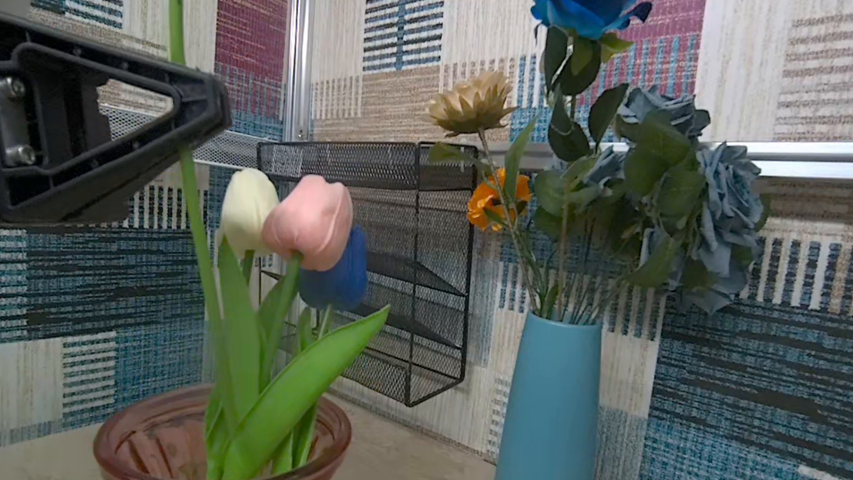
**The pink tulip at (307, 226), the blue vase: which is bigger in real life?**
the blue vase

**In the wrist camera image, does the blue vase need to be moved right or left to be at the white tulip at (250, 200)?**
left

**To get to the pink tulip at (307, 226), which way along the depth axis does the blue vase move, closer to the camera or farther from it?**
closer

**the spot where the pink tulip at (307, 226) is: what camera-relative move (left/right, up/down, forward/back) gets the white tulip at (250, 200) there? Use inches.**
1.2 inches to the right; 0.5 inches down; 0.8 inches back

